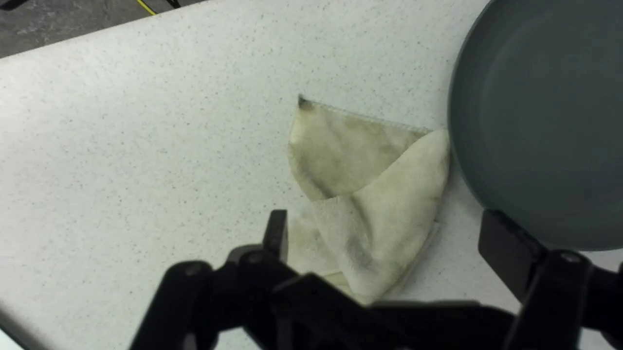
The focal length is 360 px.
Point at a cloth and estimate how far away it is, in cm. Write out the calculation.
Position in the image: (374, 204)
Edges: (302, 191), (435, 224)
Size in the image = √((435 − 302)² + (224 − 191)²) = 137 px
Real size ≈ 12.1 cm
Depth = focal length × real size ÷ size in the image = 360 × 12.1 ÷ 137 = 31.8 cm
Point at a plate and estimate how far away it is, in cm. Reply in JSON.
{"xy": [549, 121], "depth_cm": 31.5}
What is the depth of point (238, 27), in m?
0.31
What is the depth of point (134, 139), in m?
0.34
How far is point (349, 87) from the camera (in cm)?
32.0
